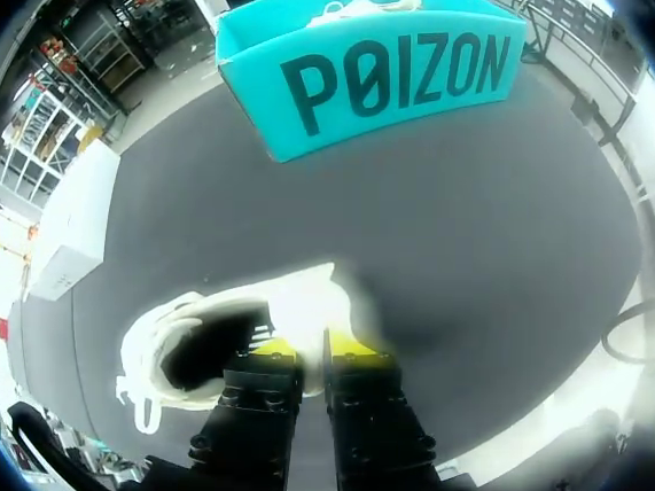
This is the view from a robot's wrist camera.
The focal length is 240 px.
* **farther of point column 514, row 169 and point column 192, row 103:** Point column 192, row 103
* **proximity winner point column 469, row 137 vs point column 338, row 71:** Point column 338, row 71
* **line length point column 477, row 303 to point column 469, row 137:** 21 centimeters
* **point column 477, row 303 depth (from camera):** 20 centimeters
